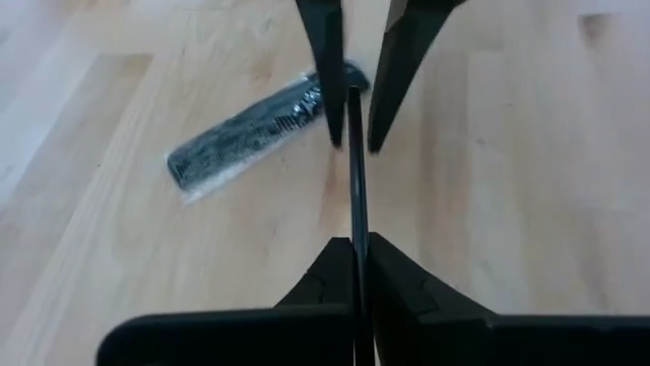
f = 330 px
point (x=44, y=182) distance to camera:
0.192 meters
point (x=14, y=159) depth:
0.204 meters
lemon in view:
False
